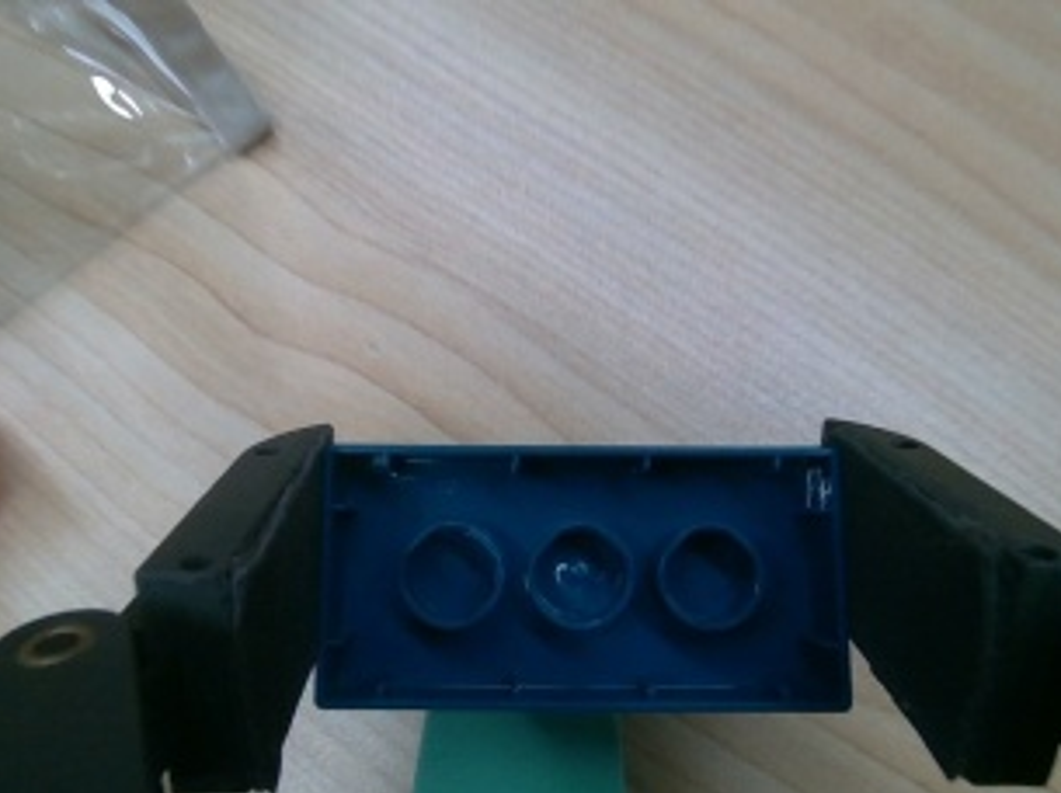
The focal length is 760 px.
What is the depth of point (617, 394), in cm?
14.7
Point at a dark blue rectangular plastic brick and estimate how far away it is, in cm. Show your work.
Pixel: (558, 579)
Edge pixels: (326, 576), (844, 582)
Size in pixels = √((844 − 326)² + (582 − 576)²) = 518 px
Physical size ≈ 5.6 cm
Depth = focal length × physical size / size in pixels = 760 × 5.6 / 518 = 8.2 cm
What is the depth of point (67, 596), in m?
0.141
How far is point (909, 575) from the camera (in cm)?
7.6
